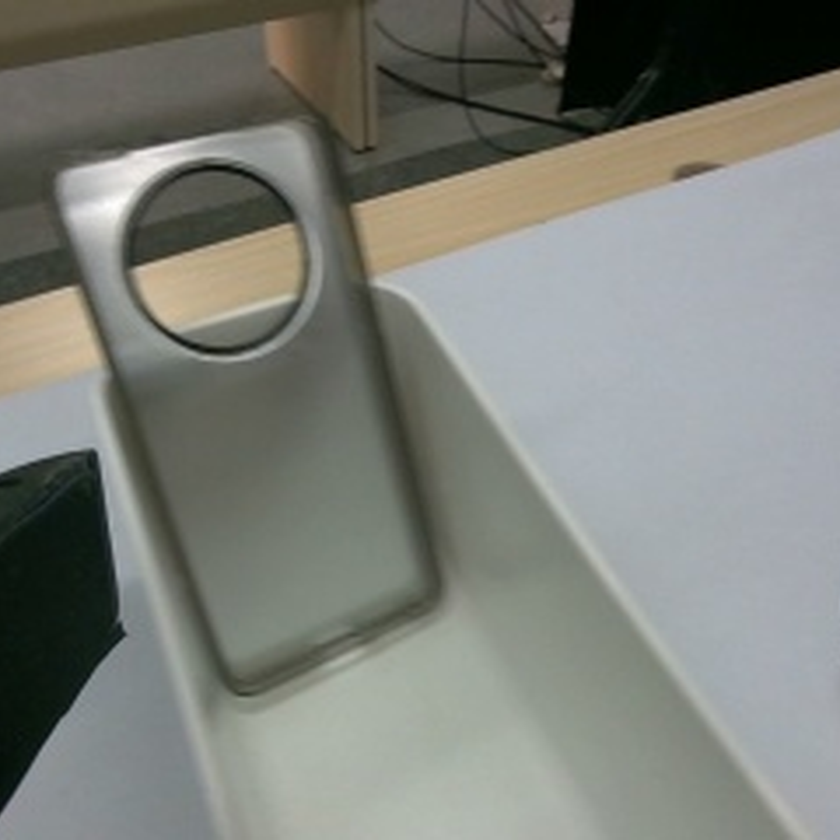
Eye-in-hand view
Prompt: Is the grey case at column 253, row 456 under 20 centimetres across?
Response: yes

Prompt: Which side of the image should the grey case at column 253, row 456 move toward to become horizontally centred?
Response: right

Prompt: The bin at column 519, row 526 is the destination. Which way should the grey case at column 253, row 456 be pushed: left or right?
Response: right

